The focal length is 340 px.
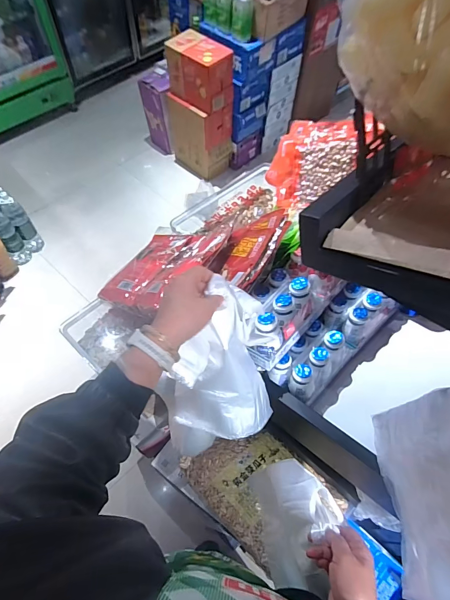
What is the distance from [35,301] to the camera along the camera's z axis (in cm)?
173.1

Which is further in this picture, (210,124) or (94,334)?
(210,124)

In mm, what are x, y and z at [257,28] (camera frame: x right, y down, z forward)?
(153, -1242, 1913)

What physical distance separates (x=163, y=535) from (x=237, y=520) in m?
0.695

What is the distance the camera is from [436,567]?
32.7 cm

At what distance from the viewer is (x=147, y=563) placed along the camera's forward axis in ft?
0.828

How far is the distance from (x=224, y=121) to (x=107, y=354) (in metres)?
1.675

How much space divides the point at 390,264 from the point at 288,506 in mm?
405

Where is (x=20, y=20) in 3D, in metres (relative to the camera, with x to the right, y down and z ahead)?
(-1.134, -1.483, 2.219)

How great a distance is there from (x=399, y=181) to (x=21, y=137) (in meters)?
2.646

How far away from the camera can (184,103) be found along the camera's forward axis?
2023 millimetres

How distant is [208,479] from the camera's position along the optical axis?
0.768 m

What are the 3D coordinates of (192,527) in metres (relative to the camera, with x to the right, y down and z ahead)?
(-0.126, 0.893, 1.150)

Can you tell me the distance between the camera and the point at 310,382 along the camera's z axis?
2.177ft

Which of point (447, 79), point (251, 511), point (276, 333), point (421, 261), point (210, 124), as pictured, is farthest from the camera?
point (210, 124)

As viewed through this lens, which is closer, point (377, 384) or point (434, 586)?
point (434, 586)

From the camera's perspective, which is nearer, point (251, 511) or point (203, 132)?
point (251, 511)

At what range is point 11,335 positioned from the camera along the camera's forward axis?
1.635 meters

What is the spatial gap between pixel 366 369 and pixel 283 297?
27.3 centimetres

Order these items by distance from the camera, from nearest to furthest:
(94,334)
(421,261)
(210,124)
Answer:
(421,261) < (94,334) < (210,124)

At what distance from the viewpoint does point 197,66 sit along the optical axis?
1854 millimetres

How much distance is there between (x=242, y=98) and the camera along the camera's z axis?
6.857ft

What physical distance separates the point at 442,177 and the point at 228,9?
1.930 metres
